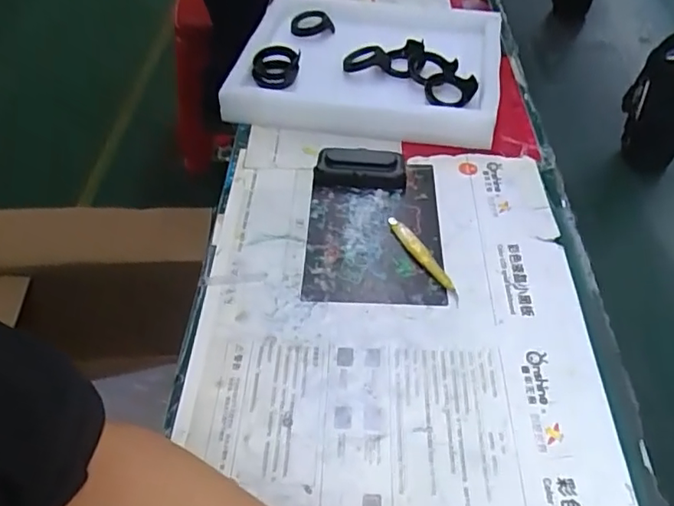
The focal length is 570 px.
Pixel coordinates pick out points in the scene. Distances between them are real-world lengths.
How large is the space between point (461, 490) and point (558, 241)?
295mm

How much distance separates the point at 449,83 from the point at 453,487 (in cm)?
52.5

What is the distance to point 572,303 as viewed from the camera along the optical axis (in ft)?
1.829

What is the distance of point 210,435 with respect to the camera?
0.479m

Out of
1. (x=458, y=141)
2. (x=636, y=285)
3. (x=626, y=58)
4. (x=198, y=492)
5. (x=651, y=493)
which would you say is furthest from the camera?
(x=626, y=58)

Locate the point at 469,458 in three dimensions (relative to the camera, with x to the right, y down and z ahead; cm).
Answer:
(10.7, 16.5, 46.2)

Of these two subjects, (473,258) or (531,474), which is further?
(473,258)

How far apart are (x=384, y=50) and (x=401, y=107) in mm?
146

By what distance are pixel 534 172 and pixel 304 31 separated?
432 millimetres

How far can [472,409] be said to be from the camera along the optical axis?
0.492 metres

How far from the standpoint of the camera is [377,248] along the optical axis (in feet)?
2.023

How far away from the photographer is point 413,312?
561 mm

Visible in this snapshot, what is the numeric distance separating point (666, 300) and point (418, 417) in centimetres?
36.8

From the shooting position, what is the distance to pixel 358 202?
2.179 feet

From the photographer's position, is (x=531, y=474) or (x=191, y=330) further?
(x=191, y=330)

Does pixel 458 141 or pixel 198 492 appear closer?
pixel 198 492

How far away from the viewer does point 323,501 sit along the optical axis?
44.2 cm

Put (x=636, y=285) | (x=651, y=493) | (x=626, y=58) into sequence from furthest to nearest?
(x=626, y=58)
(x=636, y=285)
(x=651, y=493)

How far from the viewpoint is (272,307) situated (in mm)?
568

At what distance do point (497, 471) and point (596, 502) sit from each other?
7.4cm

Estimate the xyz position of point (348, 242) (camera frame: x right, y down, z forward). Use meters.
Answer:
(0.013, -0.011, 0.620)

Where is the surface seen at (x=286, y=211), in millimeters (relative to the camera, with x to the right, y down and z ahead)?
(-57, -48, 653)

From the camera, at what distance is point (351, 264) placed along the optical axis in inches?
23.73
